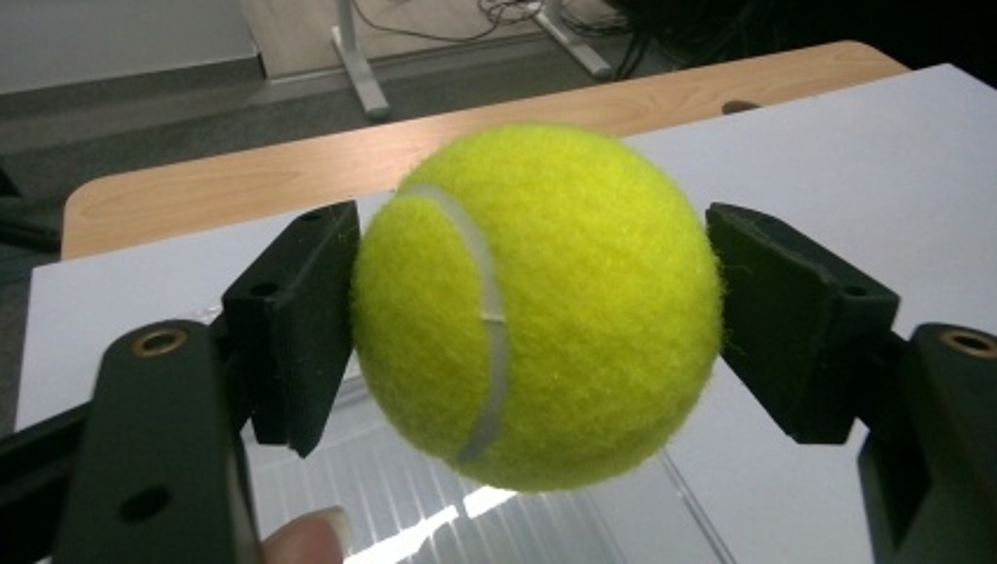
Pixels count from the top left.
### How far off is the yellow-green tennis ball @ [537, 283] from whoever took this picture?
3.1 in.

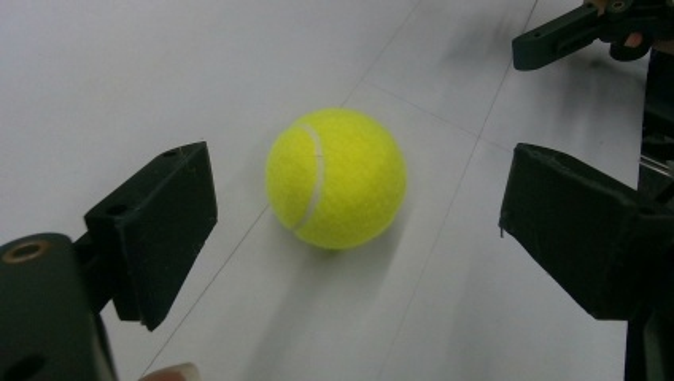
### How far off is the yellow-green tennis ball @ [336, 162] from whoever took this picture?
5.5 in.

